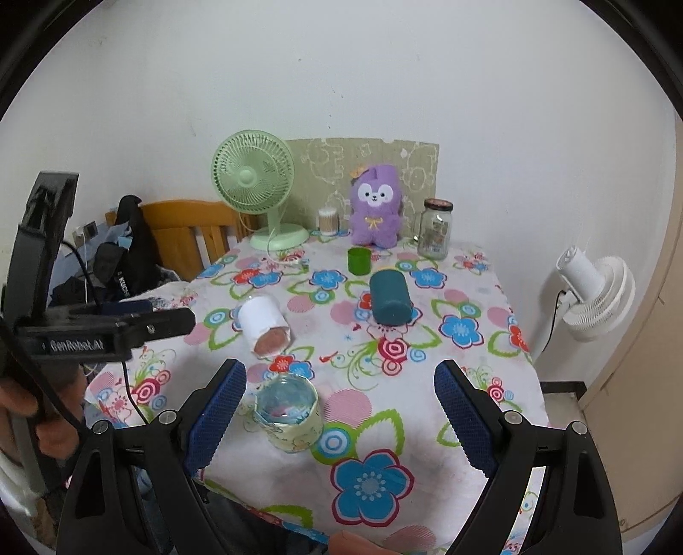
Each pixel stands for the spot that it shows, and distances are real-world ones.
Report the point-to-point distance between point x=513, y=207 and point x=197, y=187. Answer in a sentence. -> It comes to 104.7 cm.
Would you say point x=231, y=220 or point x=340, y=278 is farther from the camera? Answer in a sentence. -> My answer is point x=231, y=220.
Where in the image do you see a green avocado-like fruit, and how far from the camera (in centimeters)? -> There isn't a green avocado-like fruit in this view.
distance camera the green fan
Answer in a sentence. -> It's roughly 55.8 cm from the lens.
